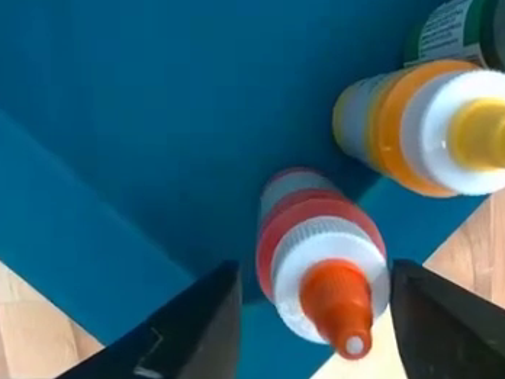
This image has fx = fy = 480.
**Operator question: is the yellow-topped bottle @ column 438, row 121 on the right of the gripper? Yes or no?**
Yes

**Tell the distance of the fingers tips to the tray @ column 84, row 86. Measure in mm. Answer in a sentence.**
The tray is located 136 millimeters from the end effector's fingertips.

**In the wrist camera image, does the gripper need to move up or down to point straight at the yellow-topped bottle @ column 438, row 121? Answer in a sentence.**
From the wrist cam's viewpoint, getting the tool on the yellow-topped bottle @ column 438, row 121 means going up.

